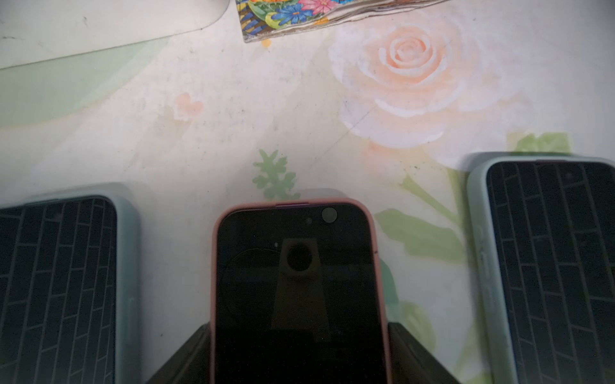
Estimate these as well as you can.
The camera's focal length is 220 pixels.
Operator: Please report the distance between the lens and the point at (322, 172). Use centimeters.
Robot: 11.2 centimeters
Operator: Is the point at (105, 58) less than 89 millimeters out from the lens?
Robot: No
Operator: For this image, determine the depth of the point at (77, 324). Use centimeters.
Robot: 9.1 centimeters
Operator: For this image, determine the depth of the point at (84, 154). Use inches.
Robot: 4.4 inches
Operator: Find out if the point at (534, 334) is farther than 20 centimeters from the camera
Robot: No
